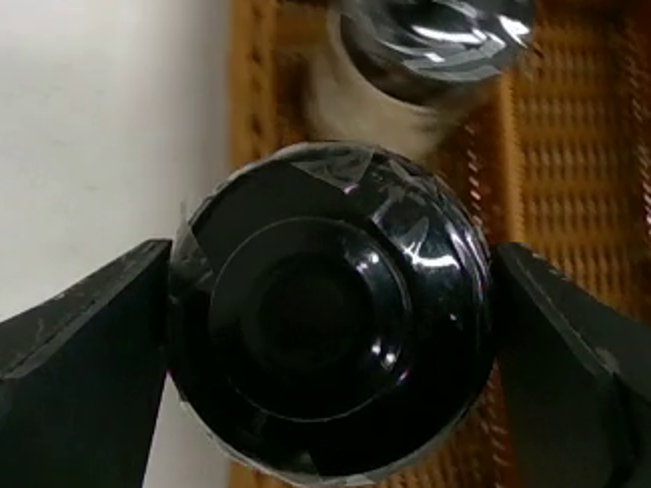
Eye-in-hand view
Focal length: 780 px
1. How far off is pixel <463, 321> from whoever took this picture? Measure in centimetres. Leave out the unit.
12.8
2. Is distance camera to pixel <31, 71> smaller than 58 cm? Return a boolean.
True
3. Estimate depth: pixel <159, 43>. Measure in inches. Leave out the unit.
13.4
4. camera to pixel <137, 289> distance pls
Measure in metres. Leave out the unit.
0.126
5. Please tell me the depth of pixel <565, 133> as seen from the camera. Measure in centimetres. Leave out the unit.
35.8
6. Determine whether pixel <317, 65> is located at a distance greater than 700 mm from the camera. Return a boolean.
False
